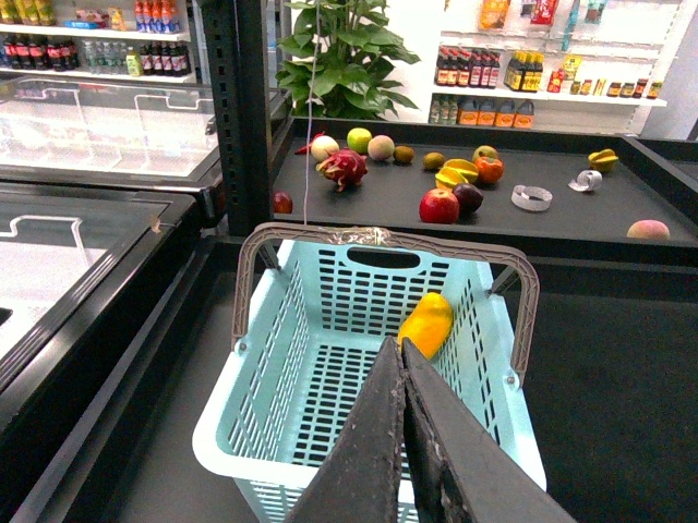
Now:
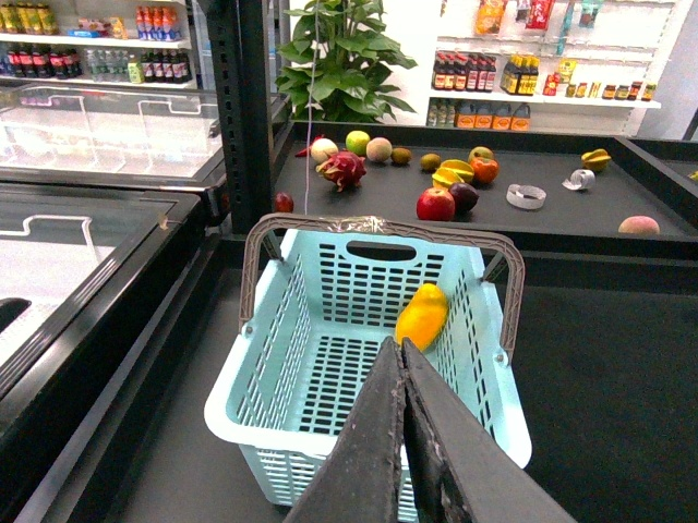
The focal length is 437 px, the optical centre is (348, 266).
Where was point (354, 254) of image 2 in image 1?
[355, 261]
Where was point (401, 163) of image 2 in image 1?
[404, 162]
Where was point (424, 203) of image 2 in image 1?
[428, 204]
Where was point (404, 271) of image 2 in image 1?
[407, 279]
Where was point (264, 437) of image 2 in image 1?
[259, 468]
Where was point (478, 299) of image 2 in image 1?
[485, 312]
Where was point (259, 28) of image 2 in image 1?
[257, 22]
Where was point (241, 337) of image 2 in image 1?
[234, 354]
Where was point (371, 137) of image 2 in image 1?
[373, 135]
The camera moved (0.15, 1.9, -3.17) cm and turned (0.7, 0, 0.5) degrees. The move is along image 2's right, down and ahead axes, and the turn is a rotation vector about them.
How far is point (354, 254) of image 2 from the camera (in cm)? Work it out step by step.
Same point in image 1: (355, 261)
Lens distortion: small
Corrected for the turn = (355, 261) rotated by (-0.7, 0, -0.5) degrees = (355, 266)
Parallax in y = 266 - 254 = 12 px
Pixels from centre = 266 - 266 = 0 px
Depth = (focal length * move down - pixels from centre * move ahead) / parallax = (437 * 1.9 - 0 * (-3.17)) / 12 = (830.3 - 0) / 12 = 830.3 / 12 = 69.2 cm
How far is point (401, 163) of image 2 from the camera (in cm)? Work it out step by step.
Same point in image 1: (404, 162)
Lens distortion: small
Corrected for the turn = (404, 162) rotated by (-0.7, 0, -0.5) degrees = (403, 167)
Parallax in y = 167 - 163 = 4 px, too small to triangulate
Depth ~ 145.7 cm
